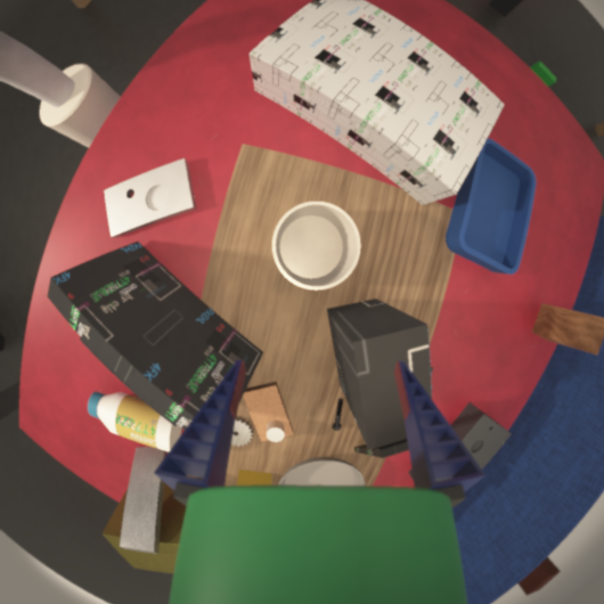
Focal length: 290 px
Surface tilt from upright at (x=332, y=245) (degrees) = 90
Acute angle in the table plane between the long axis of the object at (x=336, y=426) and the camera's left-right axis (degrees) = 85
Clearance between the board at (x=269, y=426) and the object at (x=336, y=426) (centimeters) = 4.3
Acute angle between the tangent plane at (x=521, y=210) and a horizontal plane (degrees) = 89
